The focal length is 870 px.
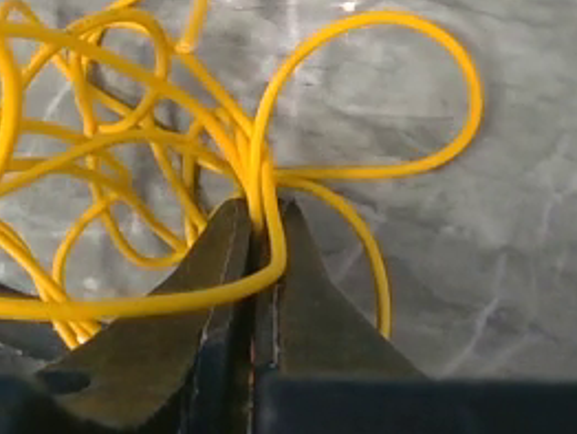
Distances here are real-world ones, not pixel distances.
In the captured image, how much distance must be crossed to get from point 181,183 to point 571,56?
6.8 cm

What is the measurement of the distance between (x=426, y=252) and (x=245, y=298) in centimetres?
5.0

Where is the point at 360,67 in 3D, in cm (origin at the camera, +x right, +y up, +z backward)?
(1.1, 2.4, -13.6)

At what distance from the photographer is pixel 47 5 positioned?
0.150 meters

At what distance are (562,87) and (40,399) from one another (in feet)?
0.353

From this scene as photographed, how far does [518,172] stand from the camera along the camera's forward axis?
0.135m

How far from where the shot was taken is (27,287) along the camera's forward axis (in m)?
0.176

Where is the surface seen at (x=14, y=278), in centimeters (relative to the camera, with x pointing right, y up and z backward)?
(-5.5, -1.2, -17.6)

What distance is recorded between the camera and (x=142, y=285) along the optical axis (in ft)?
0.548

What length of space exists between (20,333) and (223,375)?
0.112 metres

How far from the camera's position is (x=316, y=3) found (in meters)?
0.135

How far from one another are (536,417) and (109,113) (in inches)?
5.14

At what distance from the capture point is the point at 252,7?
0.453 feet

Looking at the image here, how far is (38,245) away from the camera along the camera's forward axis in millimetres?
171

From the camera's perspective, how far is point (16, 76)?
9.5 cm

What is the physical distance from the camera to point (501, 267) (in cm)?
14.3

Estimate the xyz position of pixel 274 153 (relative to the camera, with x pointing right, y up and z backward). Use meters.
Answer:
(-0.002, 0.011, -0.147)
